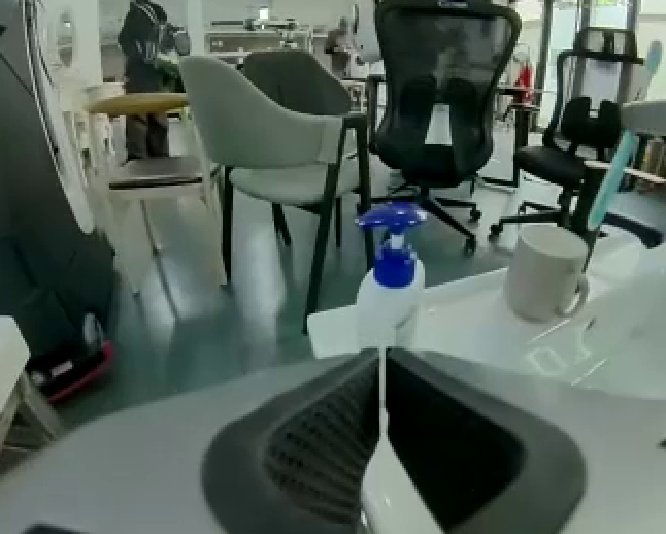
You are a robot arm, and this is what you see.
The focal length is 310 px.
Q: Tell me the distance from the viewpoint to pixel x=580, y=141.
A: Around 121.7 cm.
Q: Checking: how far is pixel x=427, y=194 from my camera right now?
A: Around 144.6 cm.
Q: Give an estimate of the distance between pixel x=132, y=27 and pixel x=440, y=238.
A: Around 284.2 cm.
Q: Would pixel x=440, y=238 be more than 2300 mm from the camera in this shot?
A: No.
